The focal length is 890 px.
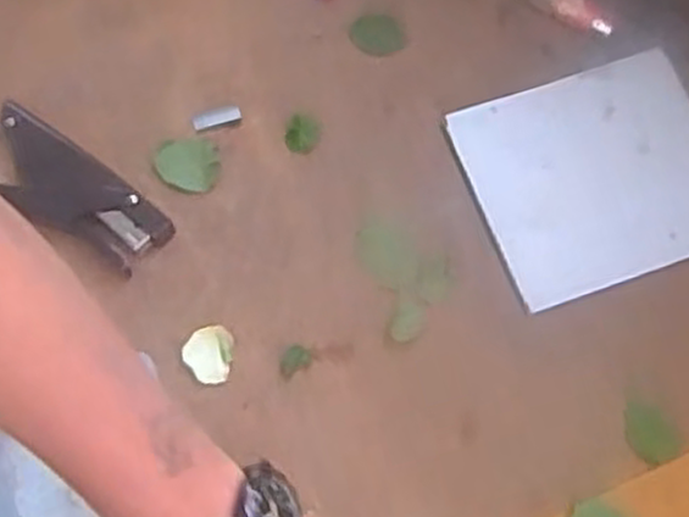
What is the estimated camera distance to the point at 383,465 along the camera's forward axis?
572 millimetres

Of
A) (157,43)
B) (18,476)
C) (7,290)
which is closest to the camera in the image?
(7,290)

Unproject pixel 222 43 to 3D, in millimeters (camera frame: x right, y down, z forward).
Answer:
(-92, -162, 669)

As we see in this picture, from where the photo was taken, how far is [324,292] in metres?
0.605

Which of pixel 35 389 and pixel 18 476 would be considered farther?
pixel 18 476

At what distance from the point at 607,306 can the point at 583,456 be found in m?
0.101

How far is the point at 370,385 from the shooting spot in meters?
0.587

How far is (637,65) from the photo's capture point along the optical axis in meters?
0.656

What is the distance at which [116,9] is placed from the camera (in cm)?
68.1

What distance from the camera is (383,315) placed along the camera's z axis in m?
0.599

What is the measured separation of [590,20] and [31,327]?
1.626 feet

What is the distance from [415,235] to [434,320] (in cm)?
6.1

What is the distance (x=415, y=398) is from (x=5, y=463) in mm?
256

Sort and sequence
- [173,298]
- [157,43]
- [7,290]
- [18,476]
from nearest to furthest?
[7,290]
[18,476]
[173,298]
[157,43]

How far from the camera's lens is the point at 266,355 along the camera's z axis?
591 millimetres

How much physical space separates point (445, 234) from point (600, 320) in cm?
11.8

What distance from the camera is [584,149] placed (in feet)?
2.091

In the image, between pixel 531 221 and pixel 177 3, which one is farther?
pixel 177 3

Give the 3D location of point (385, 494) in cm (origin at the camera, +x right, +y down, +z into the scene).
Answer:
(2.6, 14.8, 56.6)

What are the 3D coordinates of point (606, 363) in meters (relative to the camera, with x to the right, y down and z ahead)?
(0.172, 0.069, 0.589)

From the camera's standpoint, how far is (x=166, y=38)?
671mm

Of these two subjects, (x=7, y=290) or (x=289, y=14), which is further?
(x=289, y=14)

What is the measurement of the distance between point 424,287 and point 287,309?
94 mm
